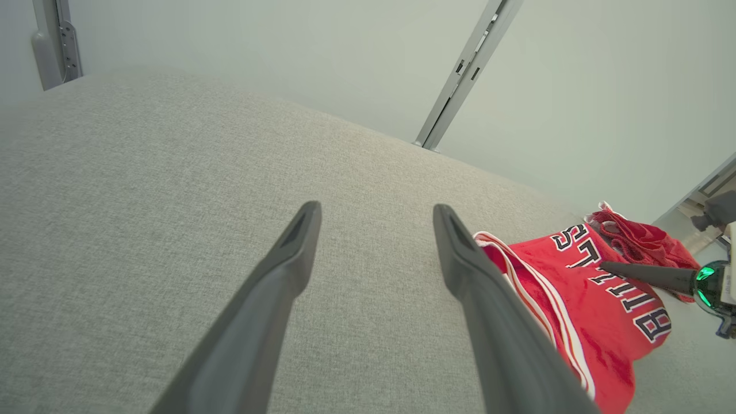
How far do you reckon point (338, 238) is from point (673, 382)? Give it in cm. The 3D distance between point (338, 238) and point (673, 382) comes to 41.4 centimetres.
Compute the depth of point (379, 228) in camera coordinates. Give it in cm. Along the camera's viewing axis, point (379, 228) is 28.6 centimetres out.
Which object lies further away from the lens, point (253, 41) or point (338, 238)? Depth comparison of point (253, 41) and point (338, 238): the farther is point (253, 41).
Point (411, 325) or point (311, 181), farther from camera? Of the two, point (411, 325) and point (311, 181), the farther is point (311, 181).
